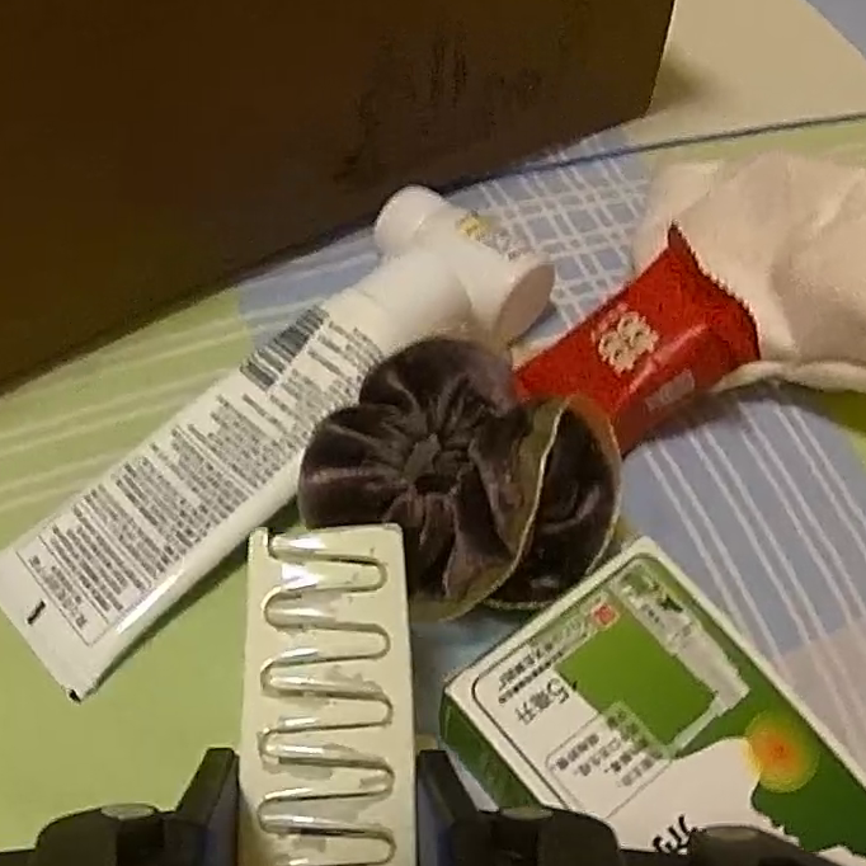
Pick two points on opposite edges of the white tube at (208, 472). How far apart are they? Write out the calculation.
True span ≈ 15.9 cm
Edge pixels: (19, 631), (495, 232)
Span in pixels = √((495 - 19)² + (631 - 232)²) = 621 px
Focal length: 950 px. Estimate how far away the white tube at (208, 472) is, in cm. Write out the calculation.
Distance from the camera = focal length × true span / span in pixels = 950 × 15.9 / 621 = 24.3 cm
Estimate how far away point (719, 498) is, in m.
0.230
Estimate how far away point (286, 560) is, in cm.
15.6
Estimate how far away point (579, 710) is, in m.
0.173
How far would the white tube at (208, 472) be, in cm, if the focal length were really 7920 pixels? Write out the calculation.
Distance from the camera = focal length × true span / span in pixels = 7920 × 15.9 / 621 = 202.8 cm
